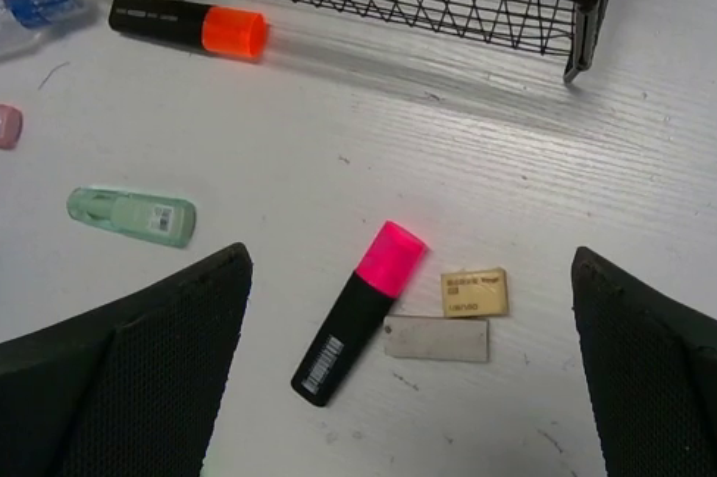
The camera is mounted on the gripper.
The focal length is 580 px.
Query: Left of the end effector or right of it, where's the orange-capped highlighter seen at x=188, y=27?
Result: left
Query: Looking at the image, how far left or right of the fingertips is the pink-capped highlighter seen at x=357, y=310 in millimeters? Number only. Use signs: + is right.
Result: -34
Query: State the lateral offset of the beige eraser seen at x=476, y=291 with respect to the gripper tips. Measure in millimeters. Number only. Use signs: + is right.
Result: 27
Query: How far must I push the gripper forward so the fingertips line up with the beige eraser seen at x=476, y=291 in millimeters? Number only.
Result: 65
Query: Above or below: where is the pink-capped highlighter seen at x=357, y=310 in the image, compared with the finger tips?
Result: below
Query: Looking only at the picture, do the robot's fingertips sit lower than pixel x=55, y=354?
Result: no
